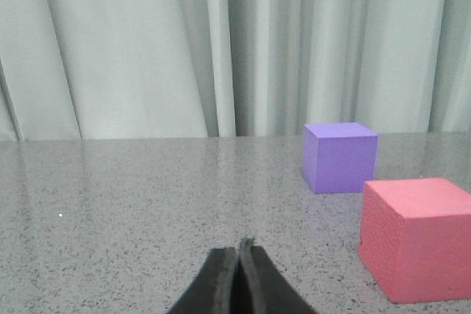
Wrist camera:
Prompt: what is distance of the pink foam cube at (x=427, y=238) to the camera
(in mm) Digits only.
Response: 241

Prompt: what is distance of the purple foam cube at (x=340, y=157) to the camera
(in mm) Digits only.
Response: 412

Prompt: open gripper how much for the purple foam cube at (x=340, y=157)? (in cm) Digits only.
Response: 7.8

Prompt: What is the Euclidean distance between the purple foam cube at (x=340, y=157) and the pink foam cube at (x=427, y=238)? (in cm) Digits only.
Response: 18.1

